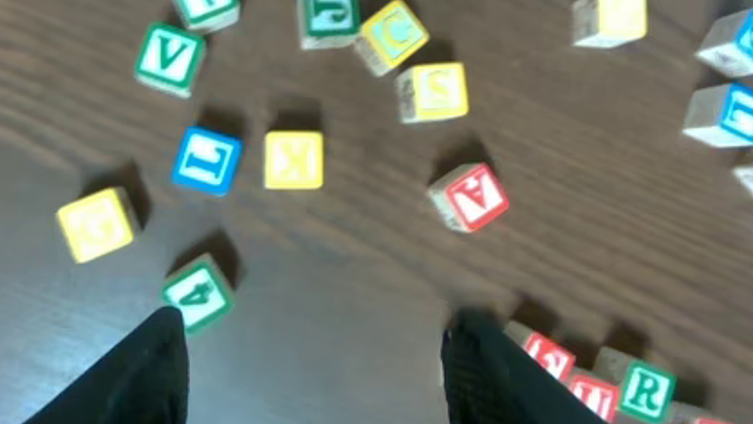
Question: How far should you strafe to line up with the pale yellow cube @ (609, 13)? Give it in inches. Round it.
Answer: 7 in right

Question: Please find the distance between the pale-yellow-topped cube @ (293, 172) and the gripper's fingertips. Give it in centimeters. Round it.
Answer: 22 cm

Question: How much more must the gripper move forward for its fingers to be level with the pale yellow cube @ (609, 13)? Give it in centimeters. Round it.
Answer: 27 cm

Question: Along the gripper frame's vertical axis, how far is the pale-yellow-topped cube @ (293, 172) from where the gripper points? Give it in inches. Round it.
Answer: 3 in down

